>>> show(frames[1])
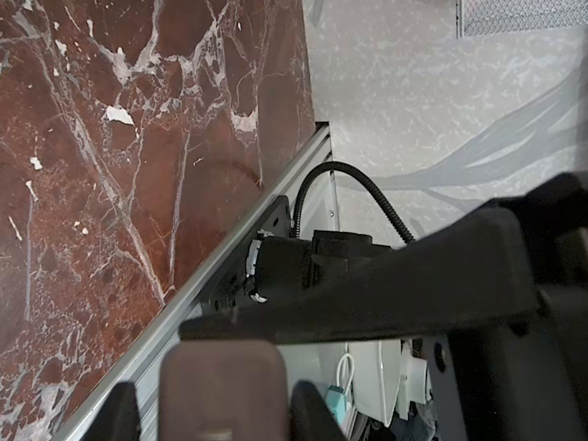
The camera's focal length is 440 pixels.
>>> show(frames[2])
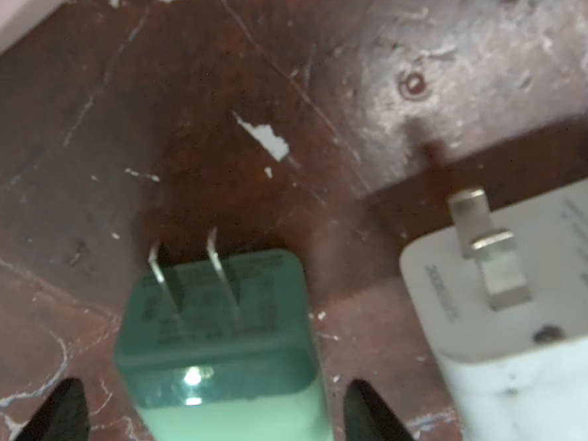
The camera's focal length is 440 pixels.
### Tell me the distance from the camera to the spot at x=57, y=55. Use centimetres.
around 7.8cm

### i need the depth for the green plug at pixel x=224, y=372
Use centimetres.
around 9.0cm

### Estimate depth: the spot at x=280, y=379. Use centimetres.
around 9.1cm

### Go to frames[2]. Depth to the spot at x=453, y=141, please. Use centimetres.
around 9.6cm

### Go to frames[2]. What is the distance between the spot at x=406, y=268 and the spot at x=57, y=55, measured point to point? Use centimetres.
around 8.4cm

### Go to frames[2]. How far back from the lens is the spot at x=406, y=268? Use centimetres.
around 10.4cm

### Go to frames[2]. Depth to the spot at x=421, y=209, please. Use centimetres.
around 10.5cm

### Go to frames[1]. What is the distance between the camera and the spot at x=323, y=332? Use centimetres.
around 10.4cm

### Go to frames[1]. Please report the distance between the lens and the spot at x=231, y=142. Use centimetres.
around 44.5cm

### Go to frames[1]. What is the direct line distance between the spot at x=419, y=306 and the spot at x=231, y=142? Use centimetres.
around 36.8cm

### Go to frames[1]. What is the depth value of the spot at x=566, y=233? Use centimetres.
around 11.3cm

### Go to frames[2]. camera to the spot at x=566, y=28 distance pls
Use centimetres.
around 8.4cm

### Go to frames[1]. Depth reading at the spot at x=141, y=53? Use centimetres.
around 30.5cm

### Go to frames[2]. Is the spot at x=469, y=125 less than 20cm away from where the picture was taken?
yes

